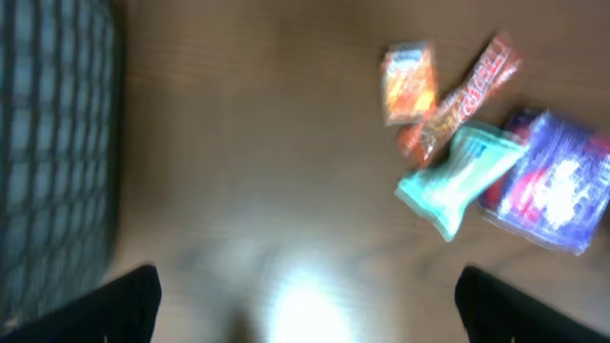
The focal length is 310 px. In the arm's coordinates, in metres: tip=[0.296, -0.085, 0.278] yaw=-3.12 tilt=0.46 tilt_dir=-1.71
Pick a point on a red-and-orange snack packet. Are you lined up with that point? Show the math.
Red-and-orange snack packet: pixel (424, 136)
Going straight down, the gripper lands at: (287, 197)
Offset right in the picture ≈ 0.165 m
Offset up in the picture ≈ 0.076 m
Picture right, in the arm's axes = (cos(yaw), sin(yaw)) = (cos(-3.12), sin(-3.12)) = (-1.000, -0.022)
Picture up, in the arm's axes = (-sin(yaw), cos(yaw)) = (0.022, -1.000)
Move = offset right × picture right + offset up × picture up = 0.165 × (-1.000, -0.022) + 0.076 × (0.022, -1.000) = (-0.163, -0.080) m
New position = tip + move = (0.296, -0.085) + (-0.163, -0.080) = (0.133, -0.165) m
Distance to move = √((-0.163)² + (-0.080)²) = 0.182 m
Lined up (within 0.02 m)? 0.182 ≥ 0.02, so no
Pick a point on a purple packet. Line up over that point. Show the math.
Purple packet: pixel (556, 187)
Going straight down, the gripper lands at: (287, 197)
Offset right in the picture ≈ 0.295 m
Offset up in the picture ≈ 0.019 m
Picture right, in the arm's axes = (cos(yaw), sin(yaw)) = (cos(-3.12), sin(-3.12)) = (-1.000, -0.022)
Picture up, in the arm's axes = (-sin(yaw), cos(yaw)) = (0.022, -1.000)
Move = offset right × picture right + offset up × picture up = 0.295 × (-1.000, -0.022) + 0.019 × (0.022, -1.000) = (-0.295, -0.025) m
New position = tip + move = (0.296, -0.085) + (-0.295, -0.025) = (0.001, -0.110) m
Distance to move = √((-0.295)² + (-0.025)²) = 0.296 m
Lined up to begin with (within 0.02 m)? 0.296 ≥ 0.02, so no
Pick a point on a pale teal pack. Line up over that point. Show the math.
Pale teal pack: pixel (439, 190)
Going straight down, the gripper lands at: (287, 197)
Offset right in the picture ≈ 0.175 m
Offset up in the picture ≈ 0.013 m
Picture right, in the arm's axes = (cos(yaw), sin(yaw)) = (cos(-3.12), sin(-3.12)) = (-1.000, -0.022)
Picture up, in the arm's axes = (-sin(yaw), cos(yaw)) = (0.022, -1.000)
Move = offset right × picture right + offset up × picture up = 0.175 × (-1.000, -0.022) + 0.013 × (0.022, -1.000) = (-0.175, -0.017) m
New position = tip + move = (0.296, -0.085) + (-0.175, -0.017) = (0.121, -0.102) m
Distance to move = √((-0.175)² + (-0.017)²) = 0.176 m
Lined up to begin with (within 0.02 m)? 0.176 ≥ 0.02, so no
